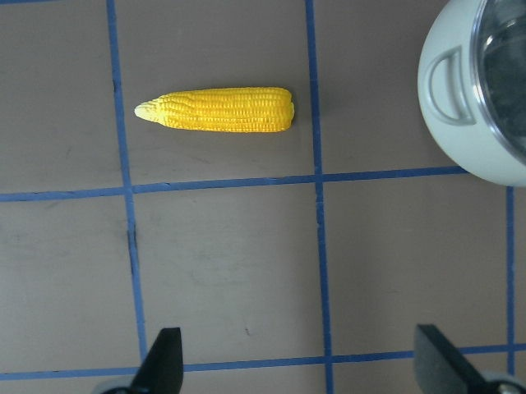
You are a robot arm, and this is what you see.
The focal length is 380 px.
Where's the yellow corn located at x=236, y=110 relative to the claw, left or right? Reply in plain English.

With respect to the fingers, the yellow corn located at x=236, y=110 is located on the left.

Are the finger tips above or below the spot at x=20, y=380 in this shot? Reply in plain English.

In the shot, the finger tips are above the spot at x=20, y=380.

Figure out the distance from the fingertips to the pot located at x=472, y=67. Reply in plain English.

From the end effector fingertips to the pot located at x=472, y=67 it is 29.3 centimeters.

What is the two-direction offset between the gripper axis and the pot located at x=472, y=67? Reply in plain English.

The sideways and vertical offset from the gripper's axis to the pot located at x=472, y=67 is 16.8 centimeters right and 15.3 centimeters up.

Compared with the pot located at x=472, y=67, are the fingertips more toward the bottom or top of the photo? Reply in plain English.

The fingertips are nearer the bottom of the photo than the pot located at x=472, y=67.

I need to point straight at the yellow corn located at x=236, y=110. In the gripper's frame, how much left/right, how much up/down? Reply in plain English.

To center the yellow corn located at x=236, y=110 on the tool axis, the gripper moves 4.5 centimeters left and 12.7 centimeters up.

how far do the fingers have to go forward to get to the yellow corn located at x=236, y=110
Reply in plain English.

Moving straight along its axis, the tool tip reaches the level of the yellow corn located at x=236, y=110 after 27.8 centimeters.

